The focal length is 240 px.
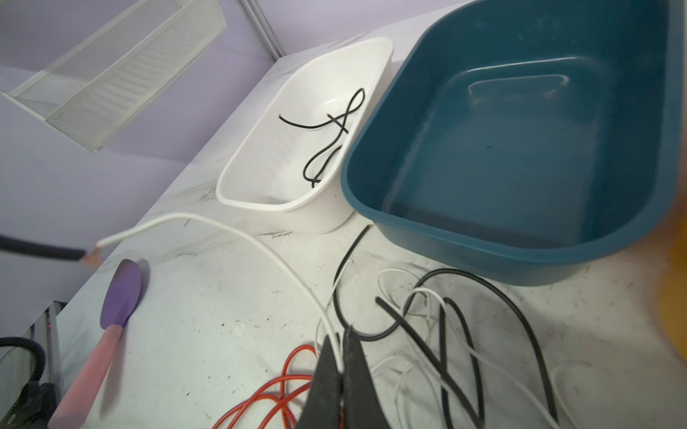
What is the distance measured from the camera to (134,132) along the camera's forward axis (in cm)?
49.6

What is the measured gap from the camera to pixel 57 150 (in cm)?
42.0

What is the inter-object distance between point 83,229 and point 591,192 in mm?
726

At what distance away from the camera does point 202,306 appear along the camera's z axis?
0.269 meters

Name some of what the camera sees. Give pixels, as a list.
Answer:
- white cable (193, 216)

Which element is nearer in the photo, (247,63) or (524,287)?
(524,287)

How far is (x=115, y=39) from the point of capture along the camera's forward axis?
432 mm

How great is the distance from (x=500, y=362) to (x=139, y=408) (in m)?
0.315

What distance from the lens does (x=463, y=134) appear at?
0.233 meters

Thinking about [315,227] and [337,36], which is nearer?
[315,227]

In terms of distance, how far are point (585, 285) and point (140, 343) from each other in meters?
0.415

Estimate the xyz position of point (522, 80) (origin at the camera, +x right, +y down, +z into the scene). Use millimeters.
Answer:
(180, -116, 236)

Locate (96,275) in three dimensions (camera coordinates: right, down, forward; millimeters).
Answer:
(-436, 115, 432)

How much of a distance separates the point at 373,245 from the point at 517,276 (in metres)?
0.109

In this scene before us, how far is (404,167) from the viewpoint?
23.8 centimetres

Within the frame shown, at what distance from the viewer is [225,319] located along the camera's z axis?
24.4 centimetres

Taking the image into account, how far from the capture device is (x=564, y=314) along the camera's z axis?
0.447ft

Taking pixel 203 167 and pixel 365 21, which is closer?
pixel 203 167
